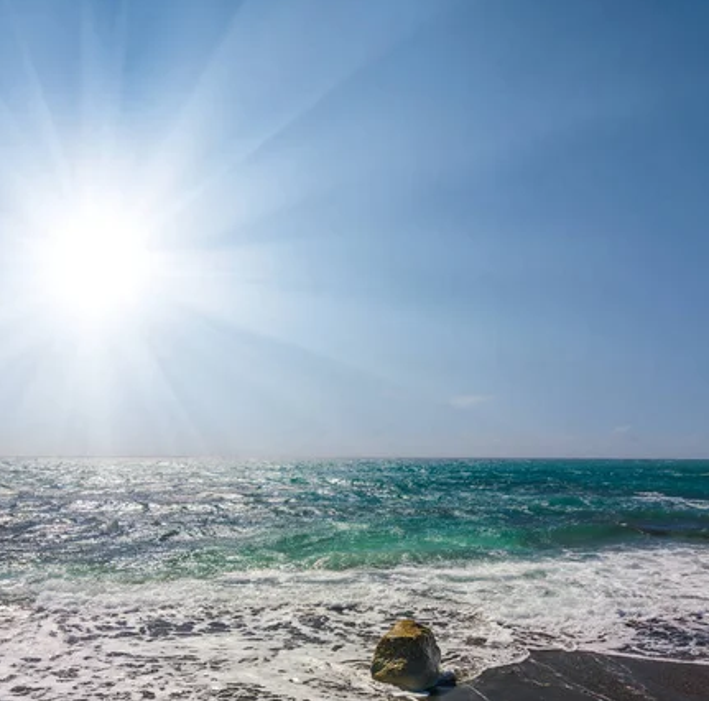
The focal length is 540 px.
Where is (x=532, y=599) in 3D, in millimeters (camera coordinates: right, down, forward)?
(3687, 5245, 10683)

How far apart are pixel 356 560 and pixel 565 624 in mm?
6905

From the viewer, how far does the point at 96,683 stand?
6281mm

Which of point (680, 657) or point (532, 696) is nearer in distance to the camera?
point (532, 696)

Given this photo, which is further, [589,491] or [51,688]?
[589,491]

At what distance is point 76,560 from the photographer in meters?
14.3

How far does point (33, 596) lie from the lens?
10.5m

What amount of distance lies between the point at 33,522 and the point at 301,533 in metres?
11.0

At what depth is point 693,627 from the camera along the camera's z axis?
353 inches

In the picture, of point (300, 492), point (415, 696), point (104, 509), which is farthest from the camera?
point (300, 492)

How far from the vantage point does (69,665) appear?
6893 mm

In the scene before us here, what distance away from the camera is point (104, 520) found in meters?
22.1

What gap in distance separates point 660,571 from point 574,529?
770cm

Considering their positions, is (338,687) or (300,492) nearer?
(338,687)

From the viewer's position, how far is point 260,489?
3862 centimetres

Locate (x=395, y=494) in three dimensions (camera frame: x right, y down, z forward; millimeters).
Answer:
(2795, 10051, 35796)

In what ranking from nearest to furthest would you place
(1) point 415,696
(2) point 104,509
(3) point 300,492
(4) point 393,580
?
(1) point 415,696, (4) point 393,580, (2) point 104,509, (3) point 300,492

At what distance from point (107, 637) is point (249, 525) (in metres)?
13.0

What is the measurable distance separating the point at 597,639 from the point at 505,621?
1547 millimetres

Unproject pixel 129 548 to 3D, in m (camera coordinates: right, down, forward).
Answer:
(-6.90, 6.19, 16.09)

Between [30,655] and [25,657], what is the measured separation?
7 centimetres

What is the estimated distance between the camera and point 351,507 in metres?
27.6

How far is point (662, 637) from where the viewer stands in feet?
27.7
